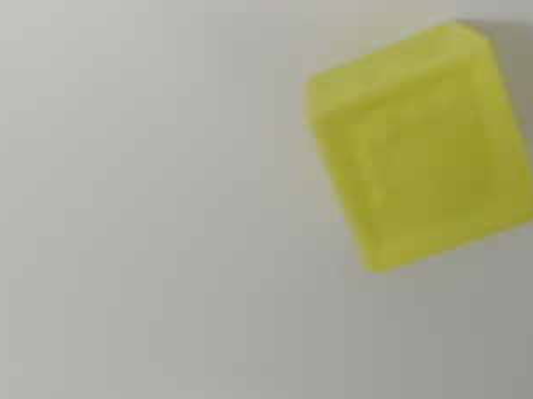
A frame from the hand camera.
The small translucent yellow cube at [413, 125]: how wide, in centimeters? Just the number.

5.5

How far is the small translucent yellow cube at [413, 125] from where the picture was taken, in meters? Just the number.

0.254

